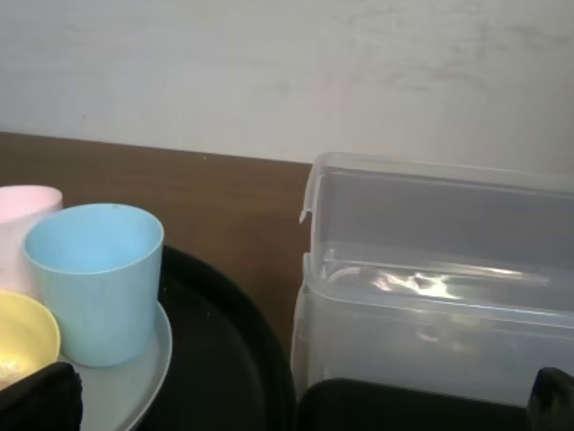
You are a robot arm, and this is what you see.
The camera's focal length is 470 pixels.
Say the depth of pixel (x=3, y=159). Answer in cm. 58.5 cm
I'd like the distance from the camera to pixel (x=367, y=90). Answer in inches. 22.6 in
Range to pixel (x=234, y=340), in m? 0.328 m
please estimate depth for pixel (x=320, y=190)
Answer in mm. 341 mm
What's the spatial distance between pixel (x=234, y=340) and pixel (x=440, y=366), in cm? 14.5 cm
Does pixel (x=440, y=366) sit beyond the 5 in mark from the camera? yep
